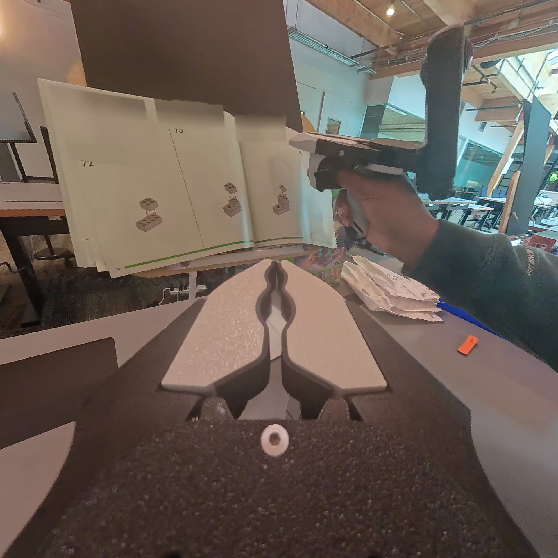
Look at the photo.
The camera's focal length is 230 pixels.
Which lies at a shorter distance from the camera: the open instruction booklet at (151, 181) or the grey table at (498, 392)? The open instruction booklet
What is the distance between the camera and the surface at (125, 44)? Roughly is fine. 25 centimetres
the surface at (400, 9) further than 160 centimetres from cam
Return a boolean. True
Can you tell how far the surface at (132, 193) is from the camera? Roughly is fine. 25 centimetres
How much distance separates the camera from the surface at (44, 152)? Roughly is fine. 424 centimetres
